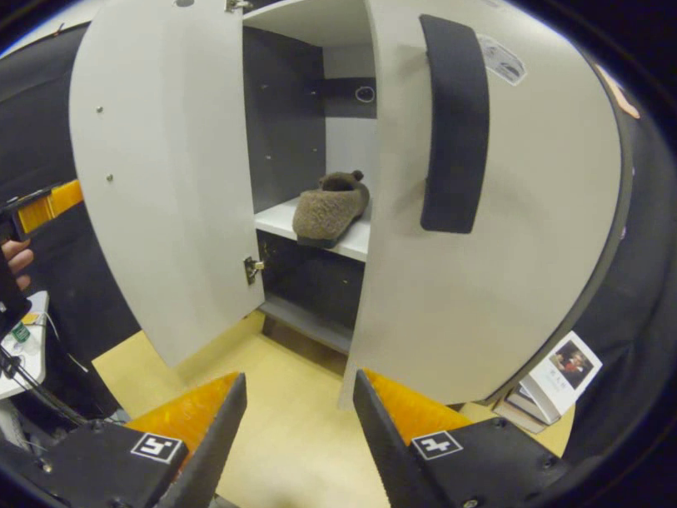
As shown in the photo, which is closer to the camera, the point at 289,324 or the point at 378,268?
the point at 378,268

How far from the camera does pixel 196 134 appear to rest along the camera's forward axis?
27.9 centimetres

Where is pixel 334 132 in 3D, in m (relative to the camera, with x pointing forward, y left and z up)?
(0.575, -0.002, 0.327)

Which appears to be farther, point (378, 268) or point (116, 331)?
point (116, 331)

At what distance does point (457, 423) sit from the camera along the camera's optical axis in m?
0.08

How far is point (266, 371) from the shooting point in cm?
48.0

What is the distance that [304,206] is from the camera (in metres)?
0.32

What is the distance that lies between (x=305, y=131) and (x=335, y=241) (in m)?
0.33

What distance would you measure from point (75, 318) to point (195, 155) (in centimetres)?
84.6

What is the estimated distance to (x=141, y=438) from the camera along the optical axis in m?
0.05

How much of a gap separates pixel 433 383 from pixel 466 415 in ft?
0.81

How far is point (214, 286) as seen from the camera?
0.39 meters

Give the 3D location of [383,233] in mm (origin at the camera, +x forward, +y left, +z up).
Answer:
(203, -35, 18)

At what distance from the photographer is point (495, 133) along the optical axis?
5.68 inches

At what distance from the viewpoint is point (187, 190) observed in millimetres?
297

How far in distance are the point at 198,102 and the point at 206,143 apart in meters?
0.07

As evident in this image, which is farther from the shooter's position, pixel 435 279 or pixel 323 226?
pixel 323 226

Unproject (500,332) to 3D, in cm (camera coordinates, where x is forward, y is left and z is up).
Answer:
(21.9, -16.5, -8.2)

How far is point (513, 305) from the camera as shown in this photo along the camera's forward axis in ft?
0.66

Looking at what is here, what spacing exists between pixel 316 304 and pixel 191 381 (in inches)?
12.74

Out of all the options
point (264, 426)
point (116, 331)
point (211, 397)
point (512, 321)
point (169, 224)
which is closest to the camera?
point (211, 397)

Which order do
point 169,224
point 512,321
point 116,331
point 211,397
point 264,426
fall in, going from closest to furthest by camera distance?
point 211,397, point 512,321, point 169,224, point 264,426, point 116,331

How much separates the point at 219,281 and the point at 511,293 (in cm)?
39.7
